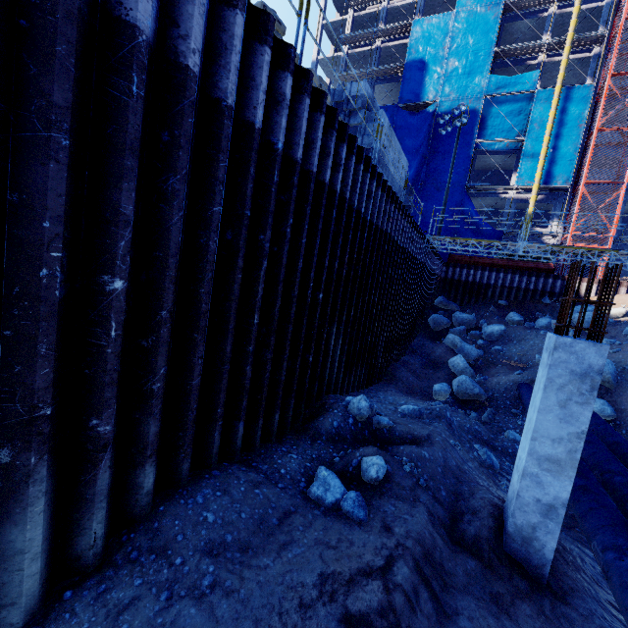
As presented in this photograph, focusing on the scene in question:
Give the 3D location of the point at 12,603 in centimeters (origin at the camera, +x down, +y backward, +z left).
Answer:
(229, -248, 239)

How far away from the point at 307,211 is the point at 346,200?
164 cm

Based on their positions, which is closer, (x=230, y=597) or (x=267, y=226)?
(x=230, y=597)

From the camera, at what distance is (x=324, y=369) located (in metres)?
7.28

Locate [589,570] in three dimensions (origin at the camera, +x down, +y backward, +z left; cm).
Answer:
(479, -586, -513)

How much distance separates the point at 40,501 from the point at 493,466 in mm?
9351

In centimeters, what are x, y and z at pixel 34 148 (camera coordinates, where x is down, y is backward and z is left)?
(-110, -209, 186)

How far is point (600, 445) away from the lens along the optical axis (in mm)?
8078

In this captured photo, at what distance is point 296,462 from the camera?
5148mm

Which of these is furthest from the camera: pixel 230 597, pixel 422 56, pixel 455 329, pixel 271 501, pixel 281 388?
pixel 422 56

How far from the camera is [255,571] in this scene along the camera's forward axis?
3.26 meters

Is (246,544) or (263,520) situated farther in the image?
(263,520)

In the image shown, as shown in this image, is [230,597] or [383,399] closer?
[230,597]

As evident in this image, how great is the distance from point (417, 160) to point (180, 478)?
34408mm

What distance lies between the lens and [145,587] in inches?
114

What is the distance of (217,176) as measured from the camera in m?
3.42

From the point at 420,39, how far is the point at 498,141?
13.5m

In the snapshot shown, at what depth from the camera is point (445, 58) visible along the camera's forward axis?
99.1 feet

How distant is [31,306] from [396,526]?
477 centimetres

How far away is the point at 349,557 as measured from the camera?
367 cm

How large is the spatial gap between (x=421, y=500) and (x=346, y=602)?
7.88 ft

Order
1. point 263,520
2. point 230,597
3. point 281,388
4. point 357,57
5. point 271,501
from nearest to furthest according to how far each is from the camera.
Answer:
point 230,597 → point 263,520 → point 271,501 → point 281,388 → point 357,57

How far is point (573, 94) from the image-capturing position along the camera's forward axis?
2595 cm
